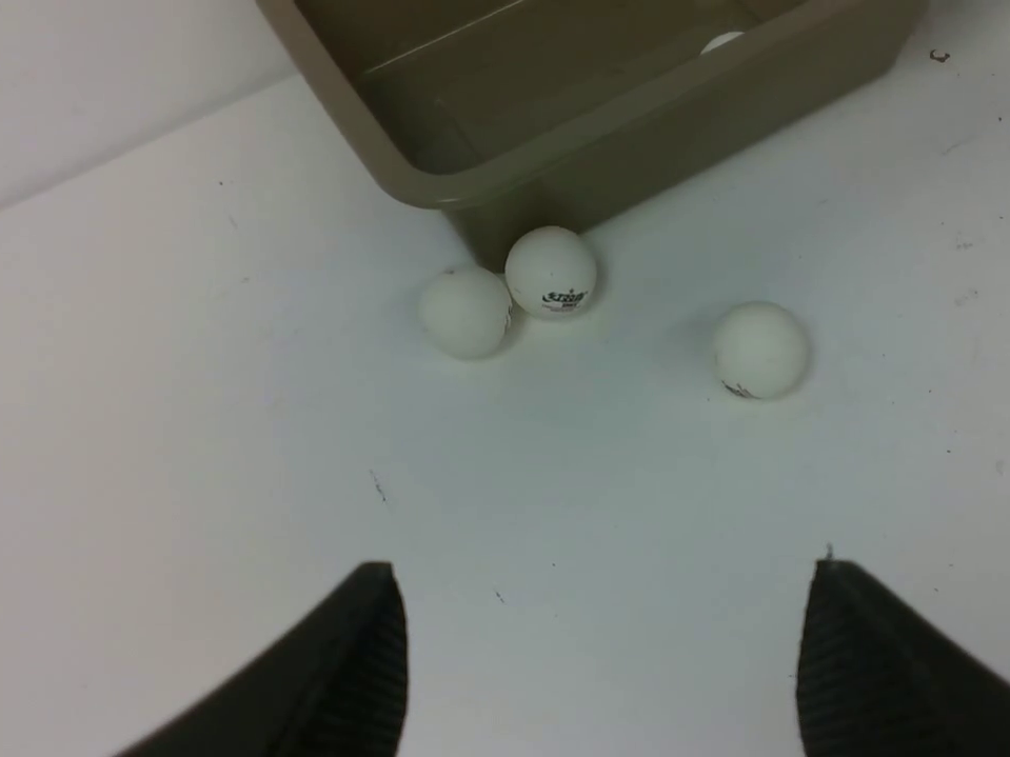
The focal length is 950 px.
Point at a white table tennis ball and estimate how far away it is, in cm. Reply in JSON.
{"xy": [760, 349], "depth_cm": 37.0}
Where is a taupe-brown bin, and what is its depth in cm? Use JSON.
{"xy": [527, 112], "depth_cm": 49.6}
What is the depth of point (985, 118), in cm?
47.3
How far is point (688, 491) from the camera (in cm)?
37.6
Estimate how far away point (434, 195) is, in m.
0.348
